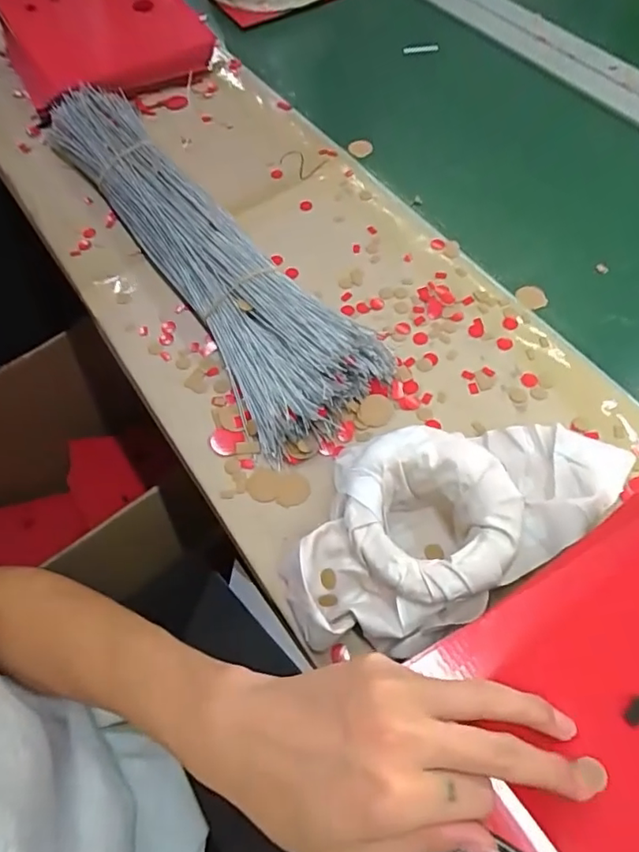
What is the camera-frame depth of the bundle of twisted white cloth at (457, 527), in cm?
40.4
